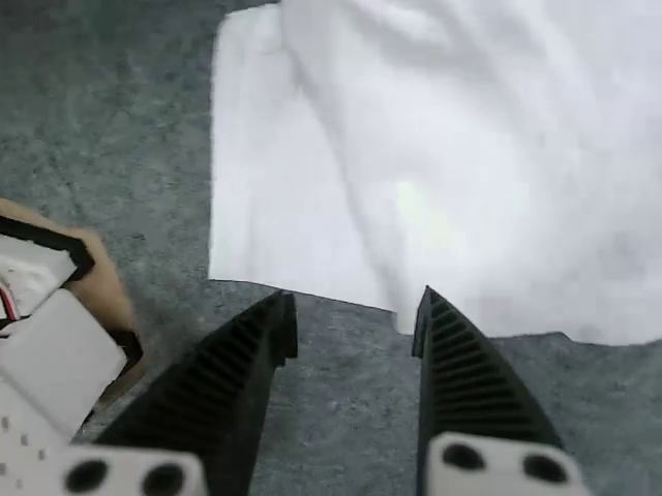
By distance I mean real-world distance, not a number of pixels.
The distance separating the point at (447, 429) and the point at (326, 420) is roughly 18 centimeters.
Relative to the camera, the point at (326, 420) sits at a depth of 25 centimeters.
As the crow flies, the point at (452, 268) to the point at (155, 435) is 14 centimeters.
